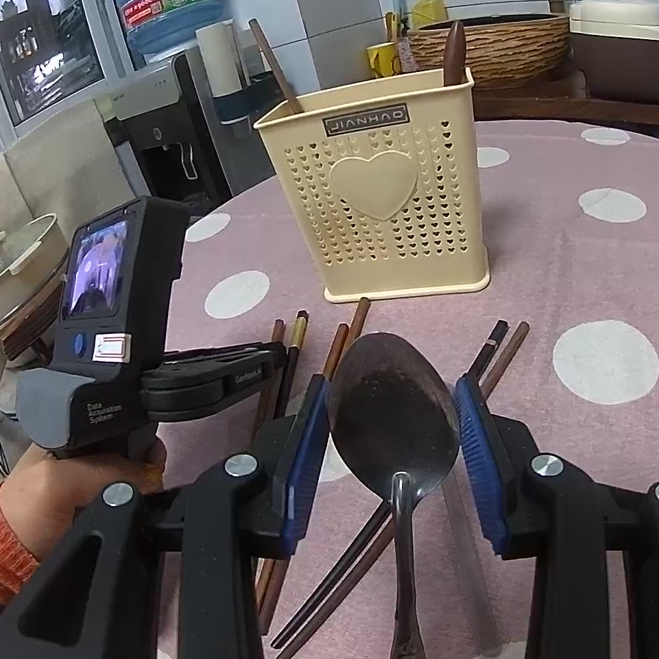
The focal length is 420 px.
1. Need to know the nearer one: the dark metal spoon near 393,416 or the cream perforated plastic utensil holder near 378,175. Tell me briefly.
The dark metal spoon, it seems.
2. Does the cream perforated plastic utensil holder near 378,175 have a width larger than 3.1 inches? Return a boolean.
True
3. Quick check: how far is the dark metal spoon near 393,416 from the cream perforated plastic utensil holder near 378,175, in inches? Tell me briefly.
Somewhere around 7.4 inches.
